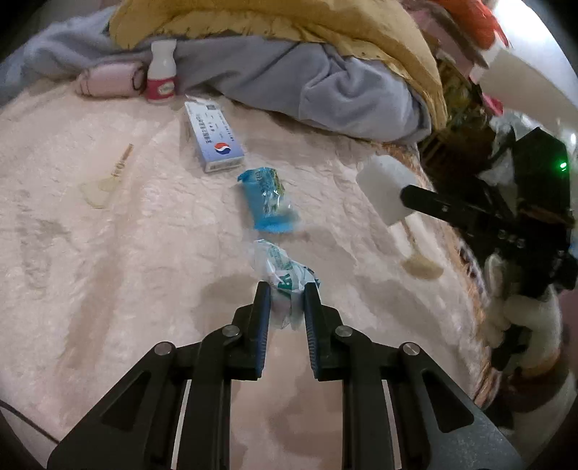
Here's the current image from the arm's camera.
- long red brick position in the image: No long red brick in view
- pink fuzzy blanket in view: True
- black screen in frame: False
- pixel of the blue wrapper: column 269, row 199
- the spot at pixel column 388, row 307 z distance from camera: 18.6 centimetres
